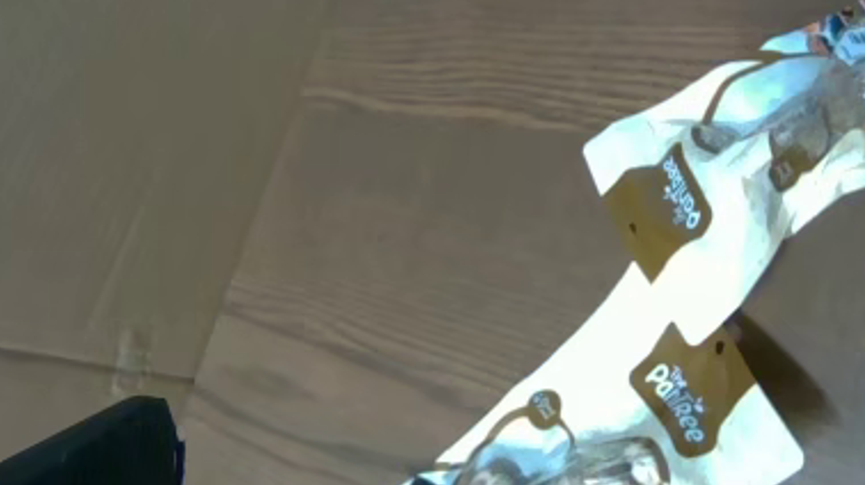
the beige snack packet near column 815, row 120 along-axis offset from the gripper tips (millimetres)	300
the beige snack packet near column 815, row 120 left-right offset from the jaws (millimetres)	right by 153
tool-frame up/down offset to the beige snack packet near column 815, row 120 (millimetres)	down by 74
